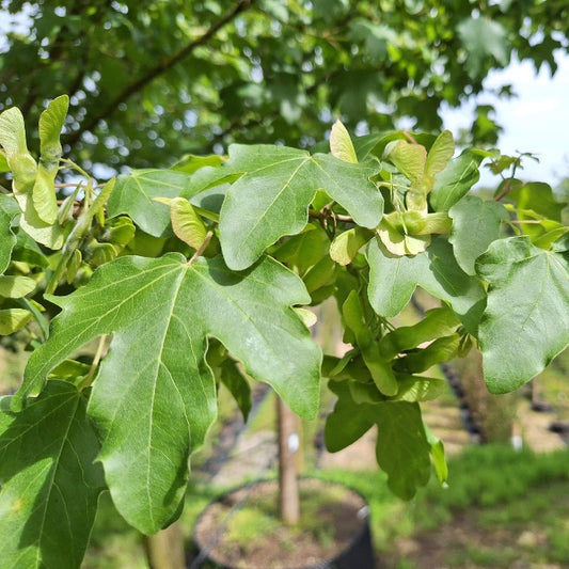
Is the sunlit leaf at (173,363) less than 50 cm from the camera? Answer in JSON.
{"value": true}
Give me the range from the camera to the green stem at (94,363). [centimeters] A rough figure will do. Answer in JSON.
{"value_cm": 32}
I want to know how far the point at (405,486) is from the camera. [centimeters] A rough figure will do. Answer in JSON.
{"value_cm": 36}
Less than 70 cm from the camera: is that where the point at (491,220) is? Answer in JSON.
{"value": true}
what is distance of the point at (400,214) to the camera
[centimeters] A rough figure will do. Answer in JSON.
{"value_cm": 32}
